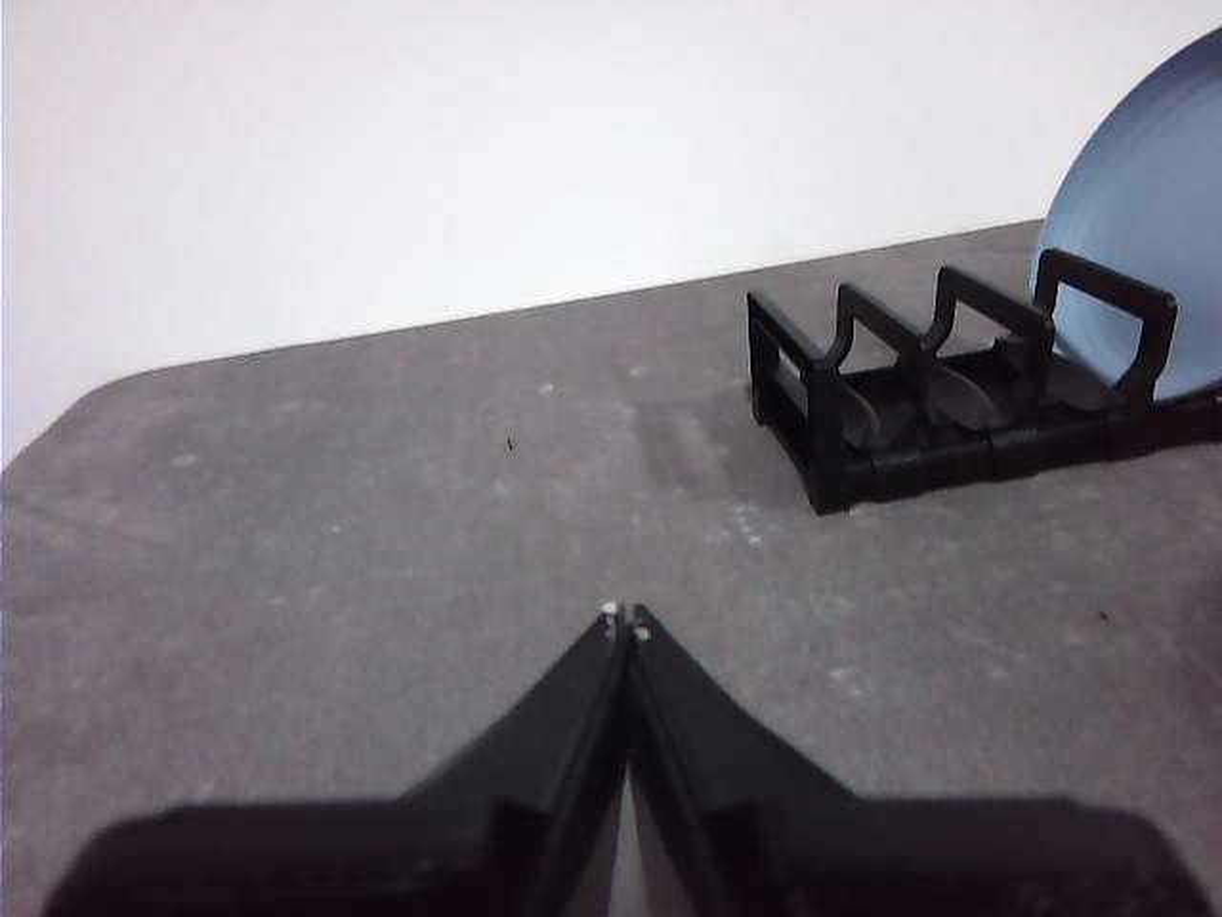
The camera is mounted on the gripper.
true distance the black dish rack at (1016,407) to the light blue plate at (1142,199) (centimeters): 16.4
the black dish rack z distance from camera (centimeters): 42.1
